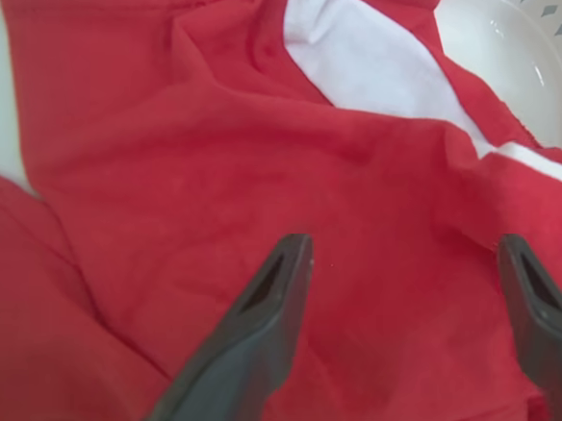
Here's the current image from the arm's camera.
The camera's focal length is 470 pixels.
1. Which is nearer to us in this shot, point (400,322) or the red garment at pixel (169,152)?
point (400,322)
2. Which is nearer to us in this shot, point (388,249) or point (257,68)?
point (388,249)
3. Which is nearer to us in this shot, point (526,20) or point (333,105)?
point (333,105)
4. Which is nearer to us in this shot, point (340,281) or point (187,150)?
point (340,281)
